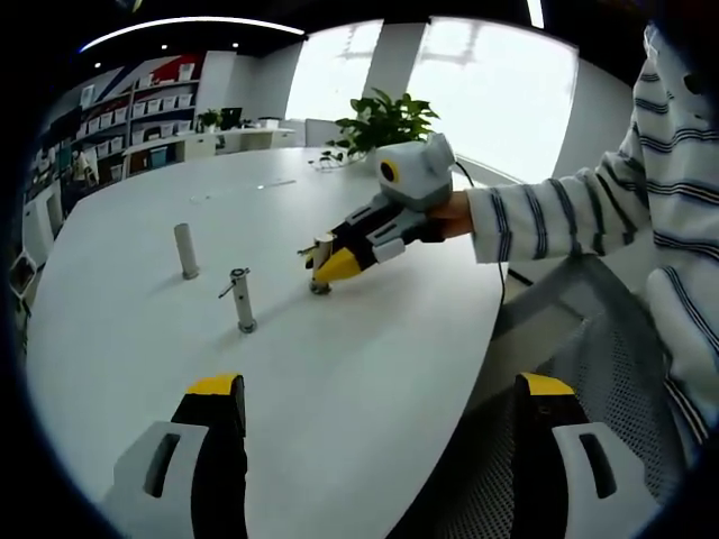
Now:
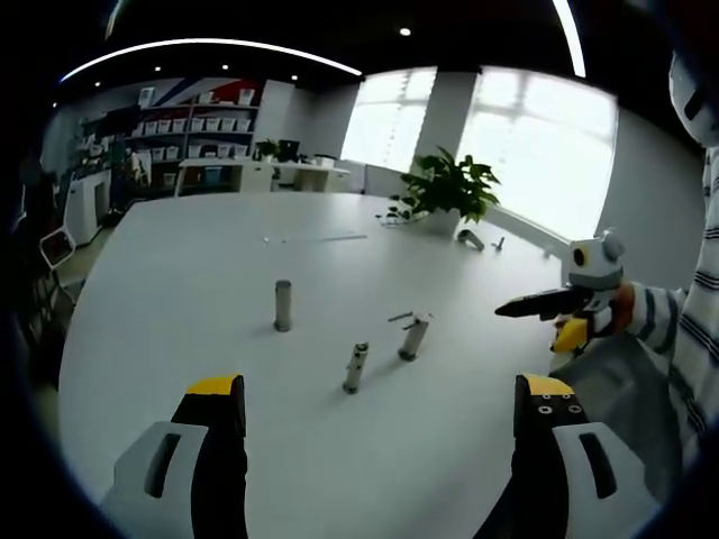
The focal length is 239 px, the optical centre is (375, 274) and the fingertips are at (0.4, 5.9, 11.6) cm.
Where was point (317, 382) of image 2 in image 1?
[214, 325]
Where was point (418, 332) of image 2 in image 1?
[320, 256]
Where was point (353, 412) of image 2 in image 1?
[252, 352]
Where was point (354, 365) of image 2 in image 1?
[236, 295]
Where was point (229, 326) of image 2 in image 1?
[144, 284]
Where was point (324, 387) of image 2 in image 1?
[219, 330]
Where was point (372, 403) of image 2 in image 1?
[272, 340]
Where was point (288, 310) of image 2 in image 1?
[192, 255]
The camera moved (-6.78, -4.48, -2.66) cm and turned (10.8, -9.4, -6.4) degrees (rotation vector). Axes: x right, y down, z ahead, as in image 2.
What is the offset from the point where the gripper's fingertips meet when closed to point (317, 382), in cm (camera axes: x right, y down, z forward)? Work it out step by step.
Same point in image 1: (214, 325)
Lens distortion: too large to triangulate
Depth by eye ≈ 22.8 cm
Right of the camera ≈ -6.1 cm
Down from the camera ≈ 11.4 cm
Offset = (right, down, depth) - fingertips = (-6.1, 11.4, 22.8) - (0.4, 5.9, 11.6) = (-6.5, 5.5, 11.2) cm
Is that point where the fingertips would close? no
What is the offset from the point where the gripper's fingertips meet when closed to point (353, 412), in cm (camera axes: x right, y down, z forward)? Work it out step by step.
Same point in image 1: (252, 352)
Lens distortion: too large to triangulate
Depth by eye ≈ 20.6 cm
Right of the camera ≈ -2.2 cm
Down from the camera ≈ 13.6 cm
Offset = (right, down, depth) - fingertips = (-2.2, 13.6, 20.6) - (0.4, 5.9, 11.6) = (-2.6, 7.7, 9.0) cm
Is that point where the fingertips would close? no
